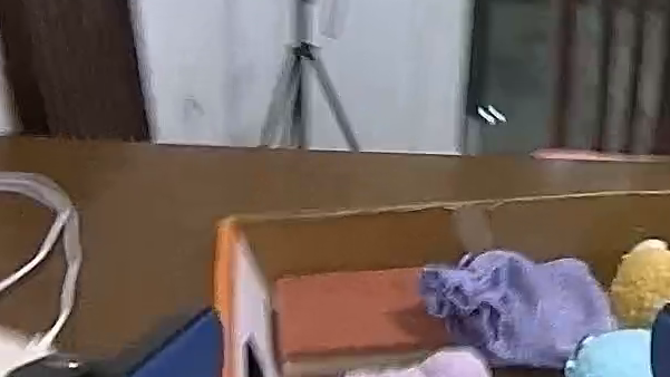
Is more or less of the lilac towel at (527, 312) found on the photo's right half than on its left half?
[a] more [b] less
a
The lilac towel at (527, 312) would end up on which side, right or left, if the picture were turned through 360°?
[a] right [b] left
a
